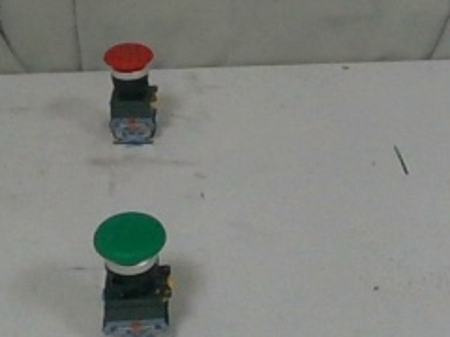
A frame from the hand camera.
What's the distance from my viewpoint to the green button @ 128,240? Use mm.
391 millimeters
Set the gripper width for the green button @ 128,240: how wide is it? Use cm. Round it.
4 centimeters
